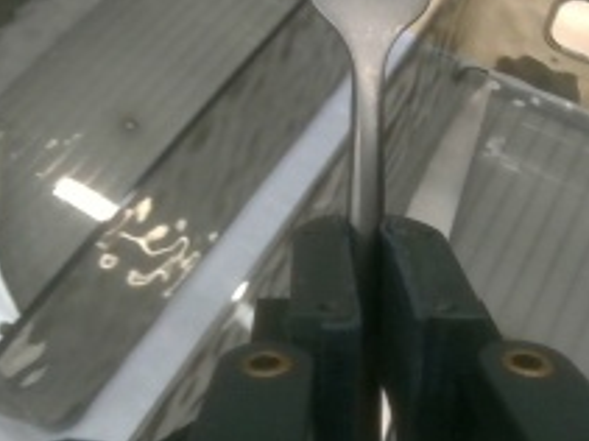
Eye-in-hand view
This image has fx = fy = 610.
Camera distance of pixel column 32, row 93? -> 12.4 inches.
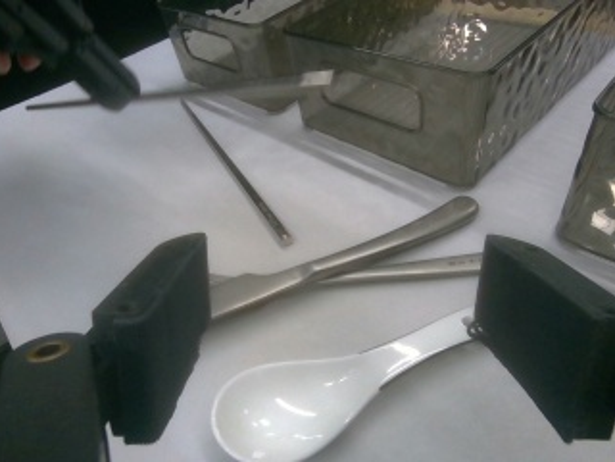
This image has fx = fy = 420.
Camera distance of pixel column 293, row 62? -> 11.8 inches.
